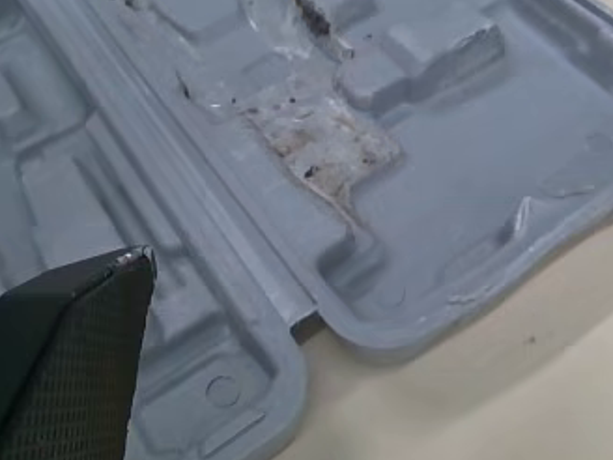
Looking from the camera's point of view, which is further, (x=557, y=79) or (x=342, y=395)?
(x=557, y=79)

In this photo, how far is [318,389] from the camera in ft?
0.598

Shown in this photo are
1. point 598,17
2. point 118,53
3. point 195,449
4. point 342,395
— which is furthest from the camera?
point 118,53

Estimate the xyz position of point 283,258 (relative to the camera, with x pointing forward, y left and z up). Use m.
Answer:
(0.185, 0.005, -0.007)

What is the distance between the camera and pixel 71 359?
0.246 ft

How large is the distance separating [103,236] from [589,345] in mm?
127

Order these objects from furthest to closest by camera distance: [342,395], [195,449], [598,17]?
[598,17]
[342,395]
[195,449]

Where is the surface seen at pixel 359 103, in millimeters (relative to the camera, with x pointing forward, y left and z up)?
(219, -16, 38)

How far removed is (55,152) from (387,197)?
10.0cm

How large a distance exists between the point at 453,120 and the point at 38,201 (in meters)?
0.120

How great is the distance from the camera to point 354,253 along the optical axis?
0.627 ft

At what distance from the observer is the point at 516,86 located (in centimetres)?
21.9

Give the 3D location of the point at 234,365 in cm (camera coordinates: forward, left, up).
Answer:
(17.6, 1.7, -3.2)

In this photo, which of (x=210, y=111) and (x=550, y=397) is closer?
(x=550, y=397)

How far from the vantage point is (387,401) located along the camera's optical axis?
180 mm

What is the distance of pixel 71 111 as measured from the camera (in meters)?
0.229

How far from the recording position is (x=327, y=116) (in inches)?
8.67

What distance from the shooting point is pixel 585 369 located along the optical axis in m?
0.180

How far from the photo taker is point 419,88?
0.220m

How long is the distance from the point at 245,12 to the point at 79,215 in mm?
96

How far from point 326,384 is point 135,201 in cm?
7.2

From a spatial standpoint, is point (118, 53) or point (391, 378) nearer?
point (391, 378)

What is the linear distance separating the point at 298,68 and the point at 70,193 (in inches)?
3.16
